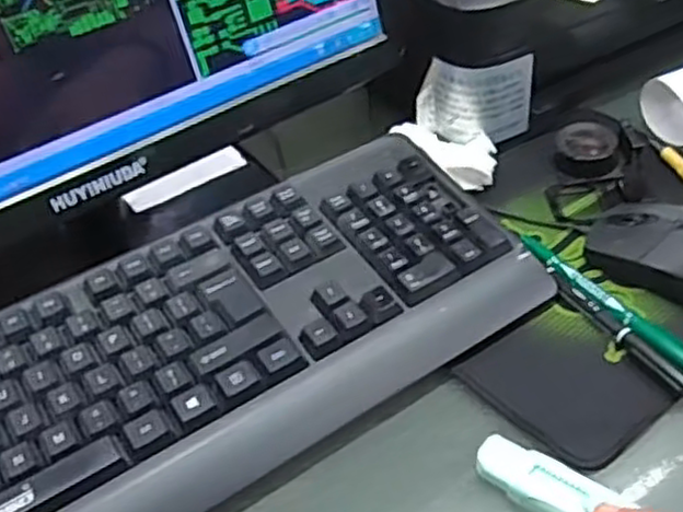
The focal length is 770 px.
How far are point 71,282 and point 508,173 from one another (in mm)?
289

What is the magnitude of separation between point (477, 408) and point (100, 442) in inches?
7.34

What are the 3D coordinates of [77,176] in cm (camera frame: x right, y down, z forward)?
(-14.7, -4.4, 44.8)

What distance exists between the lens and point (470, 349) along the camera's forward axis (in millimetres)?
424

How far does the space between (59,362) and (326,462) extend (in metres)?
0.144

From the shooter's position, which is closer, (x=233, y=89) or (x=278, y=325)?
(x=278, y=325)

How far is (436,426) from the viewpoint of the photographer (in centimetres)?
39.4

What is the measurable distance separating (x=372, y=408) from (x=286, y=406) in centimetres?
4.6

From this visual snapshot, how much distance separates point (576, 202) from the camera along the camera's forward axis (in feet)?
1.647

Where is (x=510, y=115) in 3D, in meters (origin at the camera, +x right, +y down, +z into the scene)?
(0.118, -0.098, 0.533)

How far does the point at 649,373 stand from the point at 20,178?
1.154ft

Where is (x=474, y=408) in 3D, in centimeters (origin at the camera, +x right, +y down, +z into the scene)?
(7.0, 8.0, 39.9)

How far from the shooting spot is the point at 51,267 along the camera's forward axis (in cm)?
52.6

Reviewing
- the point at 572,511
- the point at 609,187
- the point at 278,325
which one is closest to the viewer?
the point at 572,511

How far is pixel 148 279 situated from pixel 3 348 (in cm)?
7.9

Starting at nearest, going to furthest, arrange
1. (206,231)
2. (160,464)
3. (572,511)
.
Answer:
(572,511) → (160,464) → (206,231)

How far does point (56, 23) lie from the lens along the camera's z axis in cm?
40.9

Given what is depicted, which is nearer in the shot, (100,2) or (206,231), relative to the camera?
(100,2)

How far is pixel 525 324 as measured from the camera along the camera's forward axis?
0.436 m

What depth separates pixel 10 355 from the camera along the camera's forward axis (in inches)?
16.10

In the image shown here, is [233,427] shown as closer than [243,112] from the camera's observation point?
Yes

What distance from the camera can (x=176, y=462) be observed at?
1.221 ft

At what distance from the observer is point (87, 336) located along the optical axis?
0.413 meters
